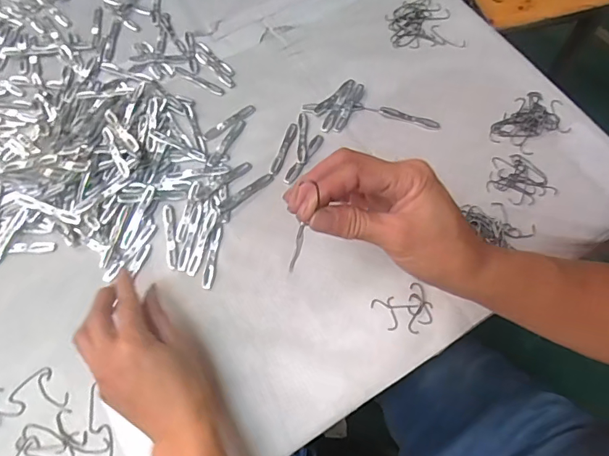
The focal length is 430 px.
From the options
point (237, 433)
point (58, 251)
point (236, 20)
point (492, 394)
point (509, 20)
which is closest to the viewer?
point (237, 433)

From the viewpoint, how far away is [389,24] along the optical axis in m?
0.553

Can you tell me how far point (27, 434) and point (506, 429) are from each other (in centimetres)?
45.2

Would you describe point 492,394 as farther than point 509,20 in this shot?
No

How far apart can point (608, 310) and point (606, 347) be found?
0.039 metres

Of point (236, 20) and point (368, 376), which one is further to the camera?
point (236, 20)

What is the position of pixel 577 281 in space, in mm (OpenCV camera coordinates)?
(174, 34, 275)

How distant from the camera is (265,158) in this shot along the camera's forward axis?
47.2cm

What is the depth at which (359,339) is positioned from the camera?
39.5 centimetres

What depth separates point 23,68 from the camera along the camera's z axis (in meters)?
0.520

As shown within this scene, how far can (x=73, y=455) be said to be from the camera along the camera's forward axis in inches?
14.13

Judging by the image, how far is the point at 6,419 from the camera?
1.208 feet

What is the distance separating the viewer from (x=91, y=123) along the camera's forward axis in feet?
1.540

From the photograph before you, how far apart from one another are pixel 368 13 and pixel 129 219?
1.290 feet

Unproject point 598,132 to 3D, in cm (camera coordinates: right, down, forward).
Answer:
(32.6, -10.6, 47.8)

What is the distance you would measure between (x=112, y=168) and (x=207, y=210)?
0.108m

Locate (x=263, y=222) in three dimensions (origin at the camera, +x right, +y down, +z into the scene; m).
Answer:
(-0.042, -0.005, 0.441)

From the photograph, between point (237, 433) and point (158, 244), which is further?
point (158, 244)

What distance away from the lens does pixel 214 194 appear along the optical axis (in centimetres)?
45.1

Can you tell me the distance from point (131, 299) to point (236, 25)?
38.6 cm

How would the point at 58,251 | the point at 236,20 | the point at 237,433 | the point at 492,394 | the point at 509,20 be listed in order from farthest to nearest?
the point at 509,20, the point at 236,20, the point at 492,394, the point at 58,251, the point at 237,433

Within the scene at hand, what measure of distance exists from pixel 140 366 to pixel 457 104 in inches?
16.82

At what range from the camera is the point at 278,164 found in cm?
46.7
